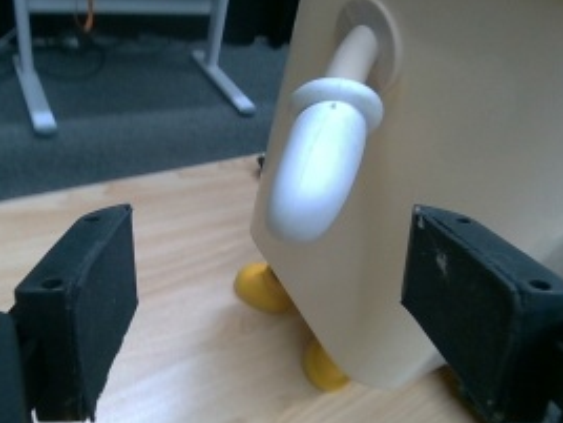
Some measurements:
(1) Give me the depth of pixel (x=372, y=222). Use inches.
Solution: 7.8 inches
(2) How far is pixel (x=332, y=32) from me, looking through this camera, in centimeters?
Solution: 18.8 centimeters
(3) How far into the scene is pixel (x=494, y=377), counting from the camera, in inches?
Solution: 3.0 inches
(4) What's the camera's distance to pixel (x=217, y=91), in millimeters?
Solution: 1843 millimeters
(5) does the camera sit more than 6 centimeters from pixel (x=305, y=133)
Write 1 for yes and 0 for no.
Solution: 1
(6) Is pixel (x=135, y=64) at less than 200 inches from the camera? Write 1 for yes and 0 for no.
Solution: 1
